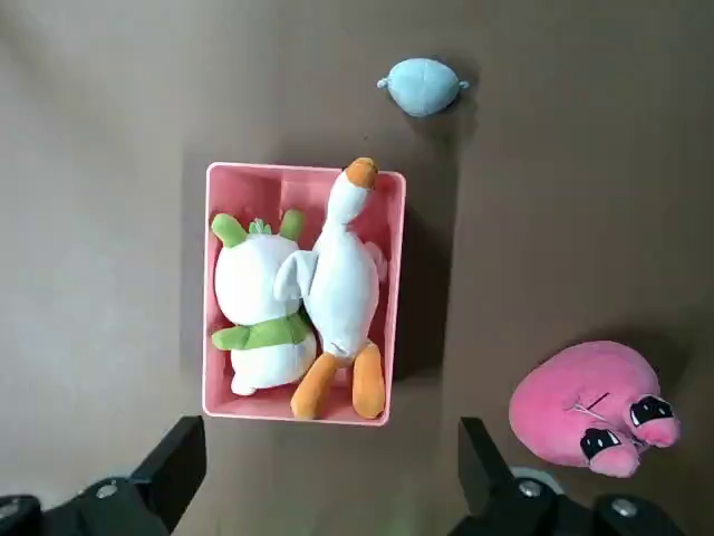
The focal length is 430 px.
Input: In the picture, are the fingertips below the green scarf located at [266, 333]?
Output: yes
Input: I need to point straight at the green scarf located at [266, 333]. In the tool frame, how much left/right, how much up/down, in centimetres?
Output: 10.8 cm to the left, 6.9 cm down
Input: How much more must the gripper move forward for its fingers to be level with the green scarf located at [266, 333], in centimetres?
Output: 37.8 cm
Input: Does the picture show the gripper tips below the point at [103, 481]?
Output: no
